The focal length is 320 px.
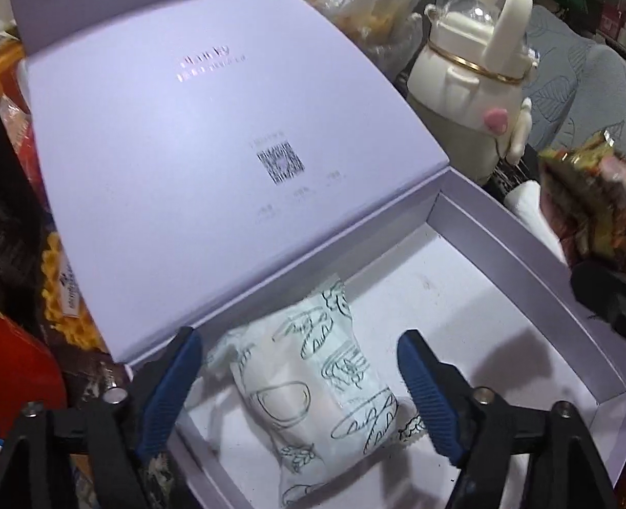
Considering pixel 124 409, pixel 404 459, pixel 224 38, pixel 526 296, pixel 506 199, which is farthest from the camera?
pixel 506 199

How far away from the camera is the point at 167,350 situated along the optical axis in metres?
0.094

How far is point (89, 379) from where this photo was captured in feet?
0.477

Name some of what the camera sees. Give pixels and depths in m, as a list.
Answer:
- open lavender box (527, 253): 0.171 m
- box lid (206, 146): 0.139 m

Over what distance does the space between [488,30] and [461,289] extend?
0.581ft

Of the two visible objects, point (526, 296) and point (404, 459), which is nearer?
point (404, 459)

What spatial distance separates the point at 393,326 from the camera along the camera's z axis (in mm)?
182

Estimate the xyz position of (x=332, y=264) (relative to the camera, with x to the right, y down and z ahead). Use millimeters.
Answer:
(10, 5, 165)

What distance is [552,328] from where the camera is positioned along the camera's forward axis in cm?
17.0

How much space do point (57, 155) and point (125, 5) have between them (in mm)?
132

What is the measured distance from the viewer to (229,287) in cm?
12.8

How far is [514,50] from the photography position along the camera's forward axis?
0.457 feet

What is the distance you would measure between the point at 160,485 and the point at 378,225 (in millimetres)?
191

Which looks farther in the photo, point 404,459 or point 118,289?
point 404,459

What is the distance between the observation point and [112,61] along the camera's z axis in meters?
0.134

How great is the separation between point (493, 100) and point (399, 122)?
74mm

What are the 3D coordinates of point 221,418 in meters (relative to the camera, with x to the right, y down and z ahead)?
(-0.047, 0.086, 0.144)

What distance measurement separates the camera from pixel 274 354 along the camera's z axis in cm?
12.2
